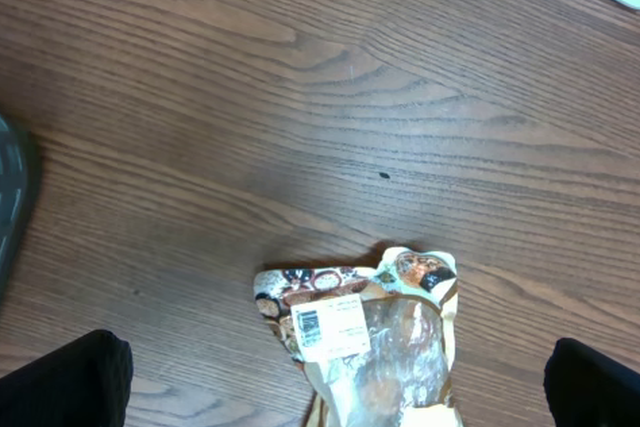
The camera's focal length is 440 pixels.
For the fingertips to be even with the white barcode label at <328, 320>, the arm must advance 7 inches.
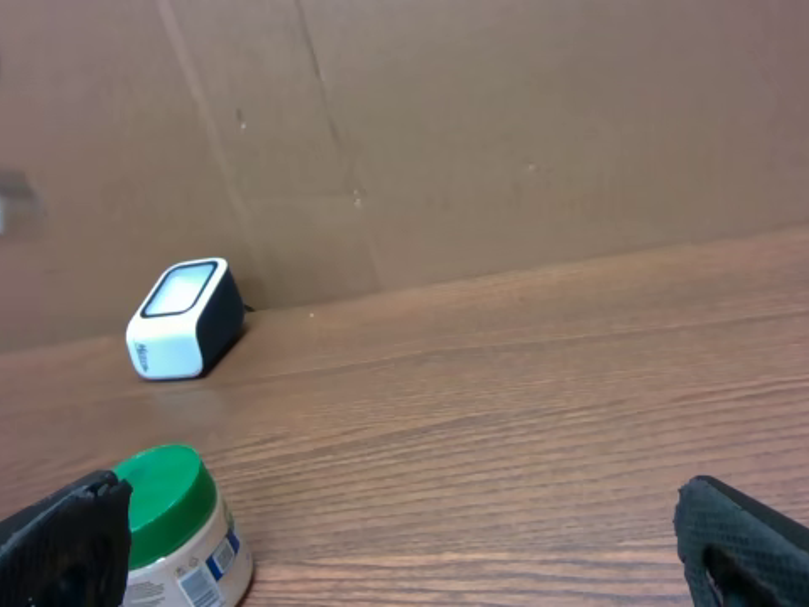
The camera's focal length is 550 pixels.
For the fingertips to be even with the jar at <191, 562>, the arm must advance 5 inches.
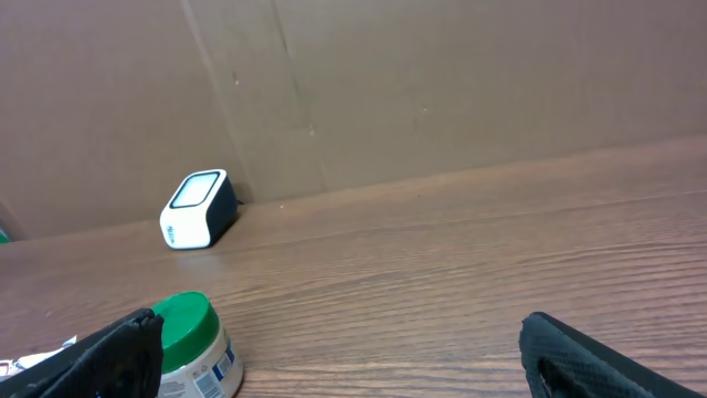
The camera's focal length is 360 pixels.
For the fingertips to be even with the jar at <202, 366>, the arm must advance 5 inches.
